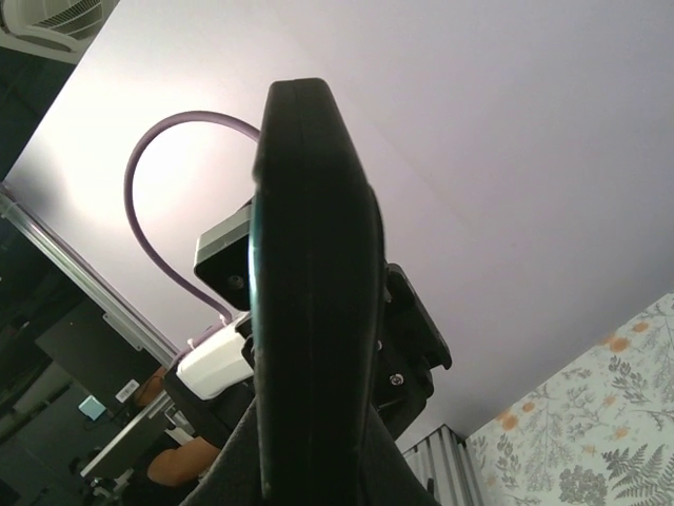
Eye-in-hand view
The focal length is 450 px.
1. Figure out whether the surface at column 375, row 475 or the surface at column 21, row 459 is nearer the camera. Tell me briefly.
Going with the surface at column 375, row 475.
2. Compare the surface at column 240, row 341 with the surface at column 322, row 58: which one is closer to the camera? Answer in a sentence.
The surface at column 240, row 341 is closer to the camera.
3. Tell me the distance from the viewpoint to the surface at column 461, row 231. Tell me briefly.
77.5 centimetres.
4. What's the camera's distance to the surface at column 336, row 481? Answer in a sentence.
The surface at column 336, row 481 sits about 6.2 centimetres away.
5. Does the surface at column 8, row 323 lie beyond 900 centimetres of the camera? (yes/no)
No.
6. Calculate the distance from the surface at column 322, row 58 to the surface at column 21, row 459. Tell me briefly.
Straight line: 387.1 centimetres.
